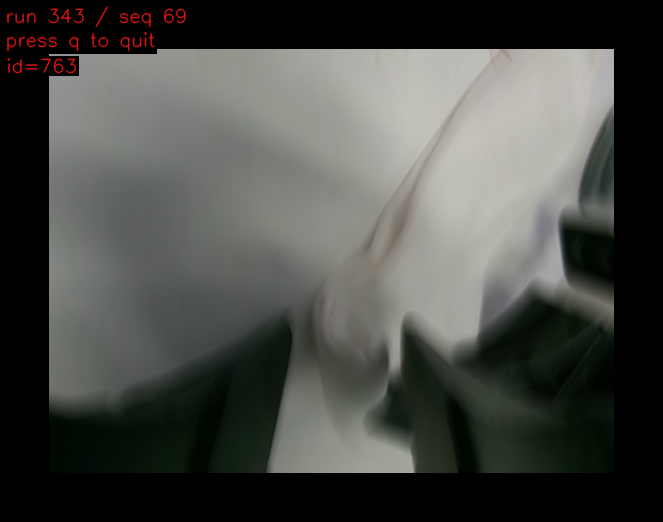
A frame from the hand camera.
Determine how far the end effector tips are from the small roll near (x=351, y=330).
Approx. 7 mm
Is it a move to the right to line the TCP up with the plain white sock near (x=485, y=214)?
Yep
